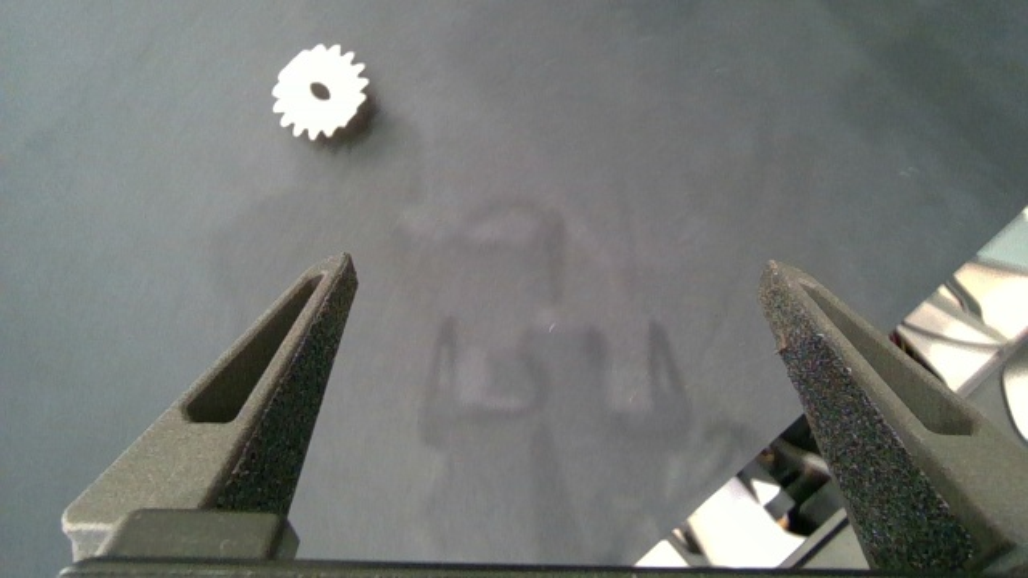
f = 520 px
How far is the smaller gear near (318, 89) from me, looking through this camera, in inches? Maybe 10.0 in.
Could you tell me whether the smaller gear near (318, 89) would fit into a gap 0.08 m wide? yes
